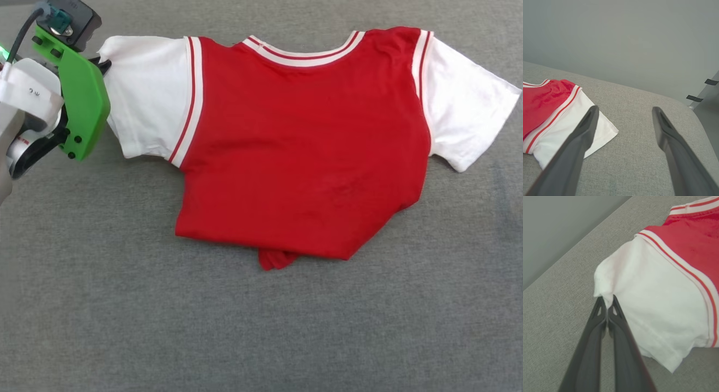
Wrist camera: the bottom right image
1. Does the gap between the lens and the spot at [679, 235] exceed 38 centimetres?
no
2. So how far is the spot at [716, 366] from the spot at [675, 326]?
8.0 centimetres
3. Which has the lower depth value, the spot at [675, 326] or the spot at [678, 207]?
the spot at [675, 326]
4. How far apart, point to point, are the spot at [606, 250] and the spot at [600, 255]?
1.5 centimetres
